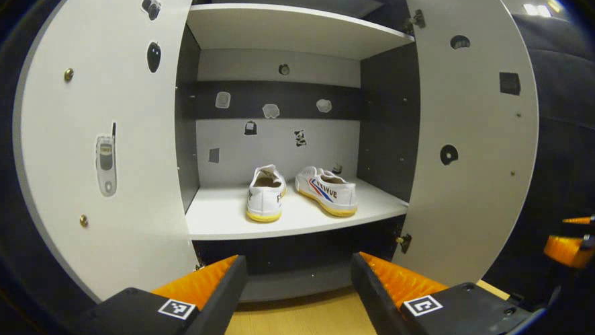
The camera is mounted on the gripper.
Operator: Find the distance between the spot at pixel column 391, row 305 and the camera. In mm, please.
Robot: around 74 millimeters
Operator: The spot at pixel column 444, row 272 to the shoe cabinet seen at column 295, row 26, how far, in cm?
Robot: around 67.0 centimeters
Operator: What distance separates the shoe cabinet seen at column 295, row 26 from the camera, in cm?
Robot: around 38.4 centimeters
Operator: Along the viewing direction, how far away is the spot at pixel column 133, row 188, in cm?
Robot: around 15.5 centimeters
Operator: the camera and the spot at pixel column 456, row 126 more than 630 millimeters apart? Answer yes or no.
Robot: no
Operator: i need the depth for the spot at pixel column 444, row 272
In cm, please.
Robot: around 30.2 centimeters
